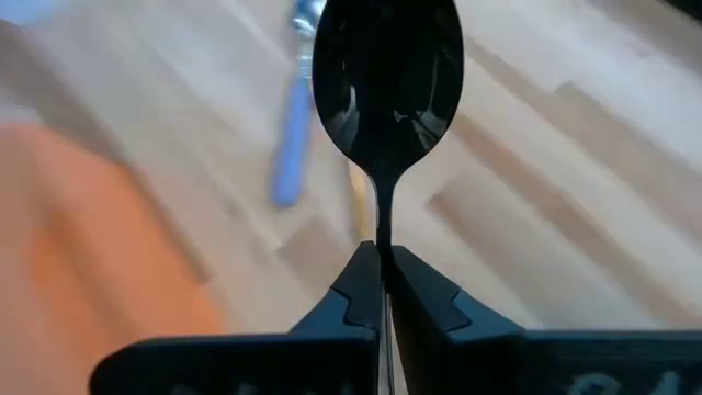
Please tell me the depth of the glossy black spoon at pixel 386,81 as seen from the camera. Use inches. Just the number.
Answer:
3.8
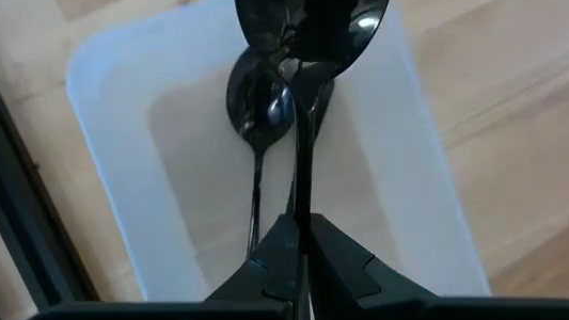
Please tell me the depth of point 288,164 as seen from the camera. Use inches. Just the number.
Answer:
7.8
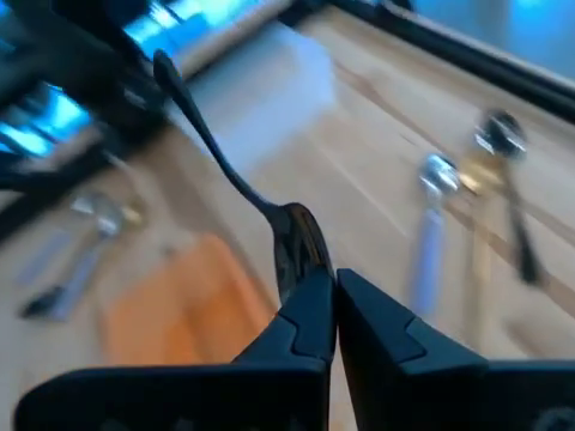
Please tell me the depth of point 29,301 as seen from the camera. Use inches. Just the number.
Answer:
20.2
